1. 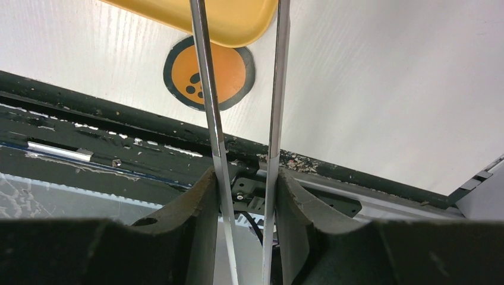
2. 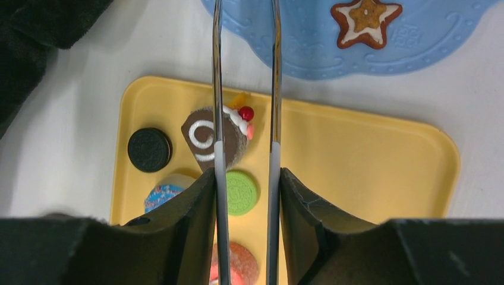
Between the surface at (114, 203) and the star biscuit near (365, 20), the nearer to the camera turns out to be the star biscuit near (365, 20).
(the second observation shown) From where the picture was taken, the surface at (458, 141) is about 21 cm away.
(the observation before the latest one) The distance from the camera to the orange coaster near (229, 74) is 26 cm.
